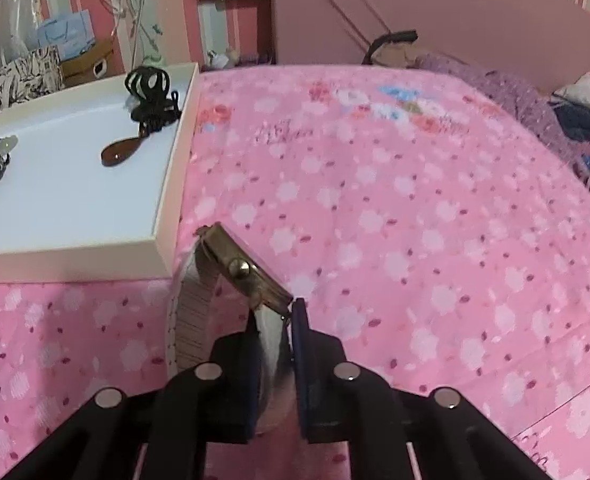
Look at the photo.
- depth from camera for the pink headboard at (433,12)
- about 85.0 cm
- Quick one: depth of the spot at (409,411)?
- about 6.7 cm
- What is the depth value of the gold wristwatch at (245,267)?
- about 10.4 cm
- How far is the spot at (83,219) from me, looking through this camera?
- about 19.3 cm
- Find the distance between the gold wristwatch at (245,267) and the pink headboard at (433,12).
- about 119.0 cm
